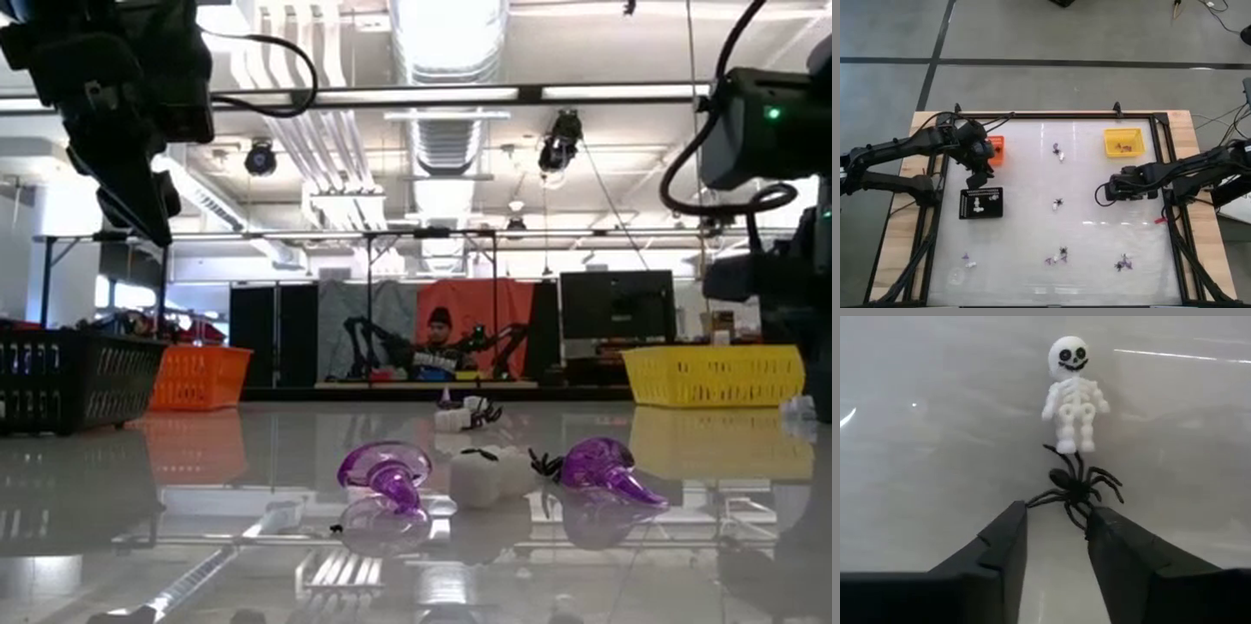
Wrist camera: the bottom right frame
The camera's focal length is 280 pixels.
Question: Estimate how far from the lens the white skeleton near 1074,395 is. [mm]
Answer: Around 80 mm.

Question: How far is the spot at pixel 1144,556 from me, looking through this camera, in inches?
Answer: Depth: 2.6 in.

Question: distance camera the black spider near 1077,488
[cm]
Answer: Estimated at 9.2 cm.

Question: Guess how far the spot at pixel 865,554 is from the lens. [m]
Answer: Estimated at 0.102 m.

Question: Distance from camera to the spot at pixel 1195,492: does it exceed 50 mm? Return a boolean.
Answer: True

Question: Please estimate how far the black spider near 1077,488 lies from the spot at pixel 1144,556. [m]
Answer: Approximately 0.032 m.

